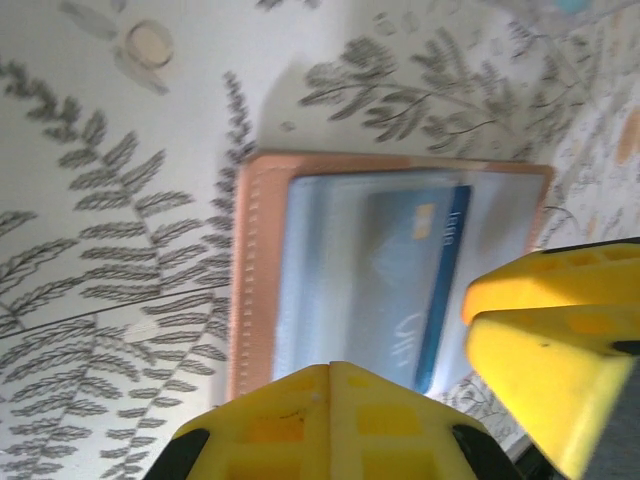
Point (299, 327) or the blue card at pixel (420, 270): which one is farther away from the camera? the blue card at pixel (420, 270)
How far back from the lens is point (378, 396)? 2.9 inches
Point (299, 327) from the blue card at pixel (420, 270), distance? 1.9 inches
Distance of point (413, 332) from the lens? 5.6 inches
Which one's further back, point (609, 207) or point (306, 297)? point (609, 207)
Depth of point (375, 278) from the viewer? 4.7 inches
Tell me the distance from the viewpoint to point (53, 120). 2.5 inches
